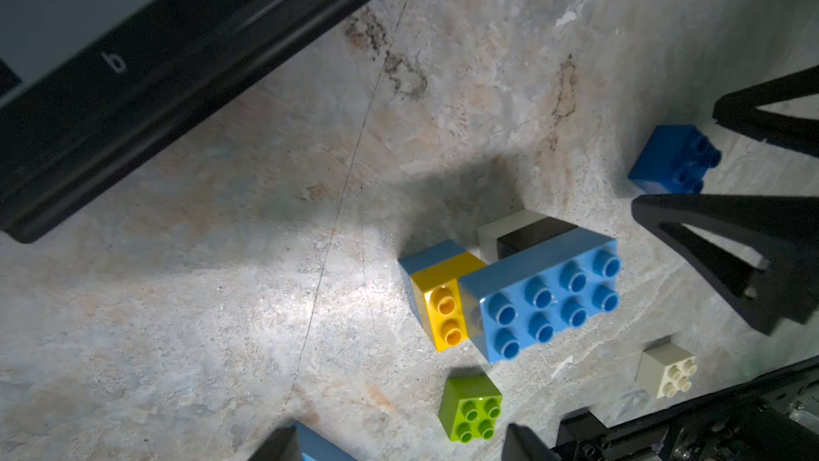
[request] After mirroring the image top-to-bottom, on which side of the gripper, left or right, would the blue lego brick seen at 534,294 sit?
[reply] right
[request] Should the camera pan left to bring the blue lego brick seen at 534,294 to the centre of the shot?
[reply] no
